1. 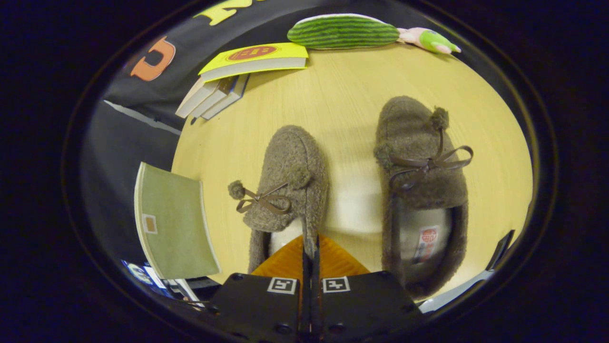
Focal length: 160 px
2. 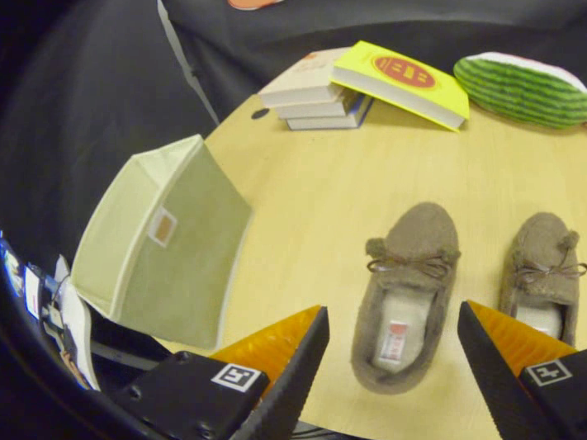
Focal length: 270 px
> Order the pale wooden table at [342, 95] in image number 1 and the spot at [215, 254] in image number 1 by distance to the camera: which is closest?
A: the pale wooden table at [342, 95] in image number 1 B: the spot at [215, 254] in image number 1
A
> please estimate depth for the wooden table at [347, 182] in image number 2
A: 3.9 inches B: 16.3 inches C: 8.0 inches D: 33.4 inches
B
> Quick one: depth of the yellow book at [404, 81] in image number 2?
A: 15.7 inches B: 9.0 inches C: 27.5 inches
A
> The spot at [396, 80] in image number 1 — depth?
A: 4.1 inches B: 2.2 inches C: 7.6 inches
C
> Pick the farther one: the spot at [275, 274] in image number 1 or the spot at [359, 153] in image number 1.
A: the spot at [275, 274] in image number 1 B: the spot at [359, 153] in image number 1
B
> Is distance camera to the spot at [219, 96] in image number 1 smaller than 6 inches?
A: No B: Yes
A
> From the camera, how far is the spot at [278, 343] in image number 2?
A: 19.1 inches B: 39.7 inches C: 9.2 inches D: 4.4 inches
D
